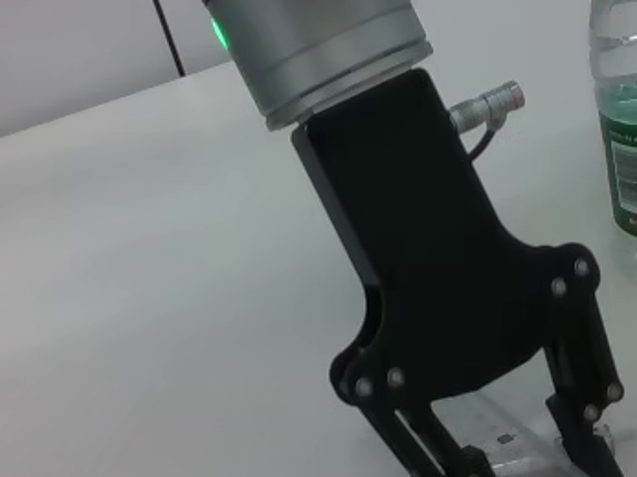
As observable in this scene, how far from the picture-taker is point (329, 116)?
0.30 m

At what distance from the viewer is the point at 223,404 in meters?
0.47

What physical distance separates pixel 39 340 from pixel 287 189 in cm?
16.1

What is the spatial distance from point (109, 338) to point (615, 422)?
25.3 centimetres

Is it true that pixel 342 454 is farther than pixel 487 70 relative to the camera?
No

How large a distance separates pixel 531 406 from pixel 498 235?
0.414 ft

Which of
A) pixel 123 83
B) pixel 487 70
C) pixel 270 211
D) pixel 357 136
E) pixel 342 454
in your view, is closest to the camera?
pixel 357 136

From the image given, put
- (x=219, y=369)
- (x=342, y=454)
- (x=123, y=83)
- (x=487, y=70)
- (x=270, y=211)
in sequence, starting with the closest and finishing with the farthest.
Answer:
(x=342, y=454) → (x=219, y=369) → (x=270, y=211) → (x=487, y=70) → (x=123, y=83)

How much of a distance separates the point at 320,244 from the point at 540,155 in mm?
132

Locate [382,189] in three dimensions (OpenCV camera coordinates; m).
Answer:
(0.018, -0.013, 0.307)

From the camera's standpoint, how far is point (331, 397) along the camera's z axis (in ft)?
1.50

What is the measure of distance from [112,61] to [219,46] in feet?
0.26

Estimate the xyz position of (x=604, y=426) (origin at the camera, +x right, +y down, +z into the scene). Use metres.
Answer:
(0.102, 0.068, 0.392)

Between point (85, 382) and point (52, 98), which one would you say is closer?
point (85, 382)

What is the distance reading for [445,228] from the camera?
0.31 meters

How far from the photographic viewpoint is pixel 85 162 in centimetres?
74.5

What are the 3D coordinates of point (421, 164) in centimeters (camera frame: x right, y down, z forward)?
(2.9, -2.1, 30.8)

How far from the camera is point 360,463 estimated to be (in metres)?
0.41

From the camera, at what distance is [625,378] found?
41.7 cm

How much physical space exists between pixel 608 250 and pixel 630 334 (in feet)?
0.22

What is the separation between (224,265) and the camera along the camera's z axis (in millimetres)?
578

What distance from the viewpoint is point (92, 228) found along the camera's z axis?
0.66 metres

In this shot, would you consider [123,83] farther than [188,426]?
Yes
